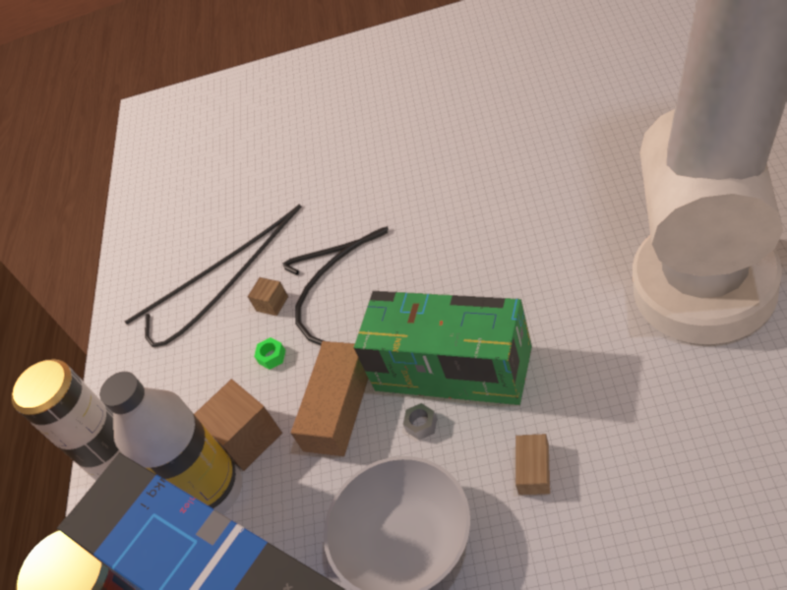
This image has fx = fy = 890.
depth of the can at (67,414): 741 millimeters
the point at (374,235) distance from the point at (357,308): 89 millimeters
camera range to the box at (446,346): 736 millimeters
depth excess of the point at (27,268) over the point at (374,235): 1344 millimeters
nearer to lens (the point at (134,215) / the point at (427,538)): the point at (427,538)
